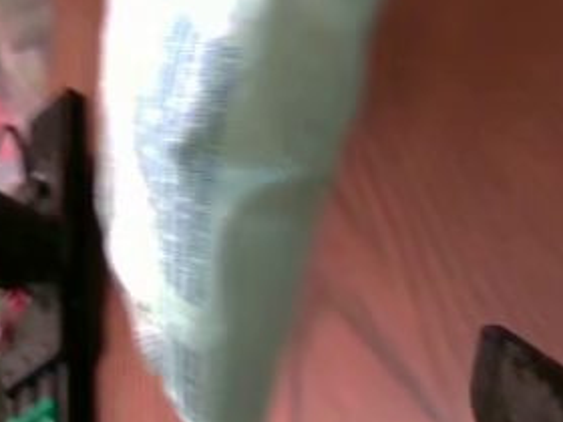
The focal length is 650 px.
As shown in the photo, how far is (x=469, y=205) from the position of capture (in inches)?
12.20

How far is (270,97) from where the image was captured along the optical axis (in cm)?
8.0

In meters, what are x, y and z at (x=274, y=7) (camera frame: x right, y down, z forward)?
(-0.001, -0.023, 0.073)

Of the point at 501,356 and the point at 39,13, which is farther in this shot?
the point at 39,13

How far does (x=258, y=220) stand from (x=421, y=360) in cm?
22.1

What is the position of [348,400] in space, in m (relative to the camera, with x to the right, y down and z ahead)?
(0.029, 0.084, 0.303)

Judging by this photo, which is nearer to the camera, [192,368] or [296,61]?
[296,61]

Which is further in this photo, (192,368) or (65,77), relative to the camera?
(65,77)

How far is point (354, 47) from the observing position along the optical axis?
7.9cm

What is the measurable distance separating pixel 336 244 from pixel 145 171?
10.17 inches

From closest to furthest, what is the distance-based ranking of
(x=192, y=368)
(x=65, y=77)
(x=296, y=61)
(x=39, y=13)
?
(x=296, y=61), (x=192, y=368), (x=65, y=77), (x=39, y=13)

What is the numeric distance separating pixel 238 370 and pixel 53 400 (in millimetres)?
337

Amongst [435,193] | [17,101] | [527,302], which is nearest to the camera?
[527,302]

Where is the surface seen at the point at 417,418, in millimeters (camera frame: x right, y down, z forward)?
(54, 84, 280)

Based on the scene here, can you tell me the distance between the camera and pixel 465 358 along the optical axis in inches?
10.98

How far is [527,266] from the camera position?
0.281 metres

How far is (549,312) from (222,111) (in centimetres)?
22.3

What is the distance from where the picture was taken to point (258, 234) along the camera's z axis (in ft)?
0.294

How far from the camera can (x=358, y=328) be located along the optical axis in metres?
0.316

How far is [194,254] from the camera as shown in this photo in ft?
0.298

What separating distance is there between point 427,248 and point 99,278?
251 mm

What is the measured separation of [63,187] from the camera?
0.507 m

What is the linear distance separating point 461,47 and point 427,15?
1.58 inches
